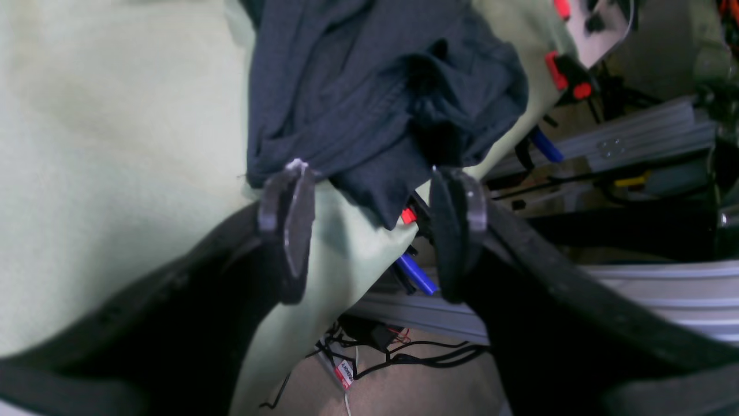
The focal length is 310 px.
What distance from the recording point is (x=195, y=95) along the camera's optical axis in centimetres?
17.3

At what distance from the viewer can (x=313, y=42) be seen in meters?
0.207

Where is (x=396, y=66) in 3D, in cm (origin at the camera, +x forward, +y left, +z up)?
(23.1, -1.5, 10.7)

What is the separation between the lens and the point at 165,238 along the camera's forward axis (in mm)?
155

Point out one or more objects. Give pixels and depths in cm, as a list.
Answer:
- bunched shirt (376, 86): 22.3 cm

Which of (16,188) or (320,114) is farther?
(320,114)

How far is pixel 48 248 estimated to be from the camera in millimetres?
132

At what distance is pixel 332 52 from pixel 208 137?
103mm

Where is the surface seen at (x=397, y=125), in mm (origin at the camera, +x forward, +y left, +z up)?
(228, -16, 62)

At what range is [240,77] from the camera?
0.616ft

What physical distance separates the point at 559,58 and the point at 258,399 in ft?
1.639

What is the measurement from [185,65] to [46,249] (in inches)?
4.38

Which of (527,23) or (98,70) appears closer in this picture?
(98,70)

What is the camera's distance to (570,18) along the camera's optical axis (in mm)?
478

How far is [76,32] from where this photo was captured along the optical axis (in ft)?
0.486

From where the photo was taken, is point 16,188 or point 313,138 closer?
point 16,188

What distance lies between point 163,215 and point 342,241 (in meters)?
0.099

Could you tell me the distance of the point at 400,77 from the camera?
23.3 cm
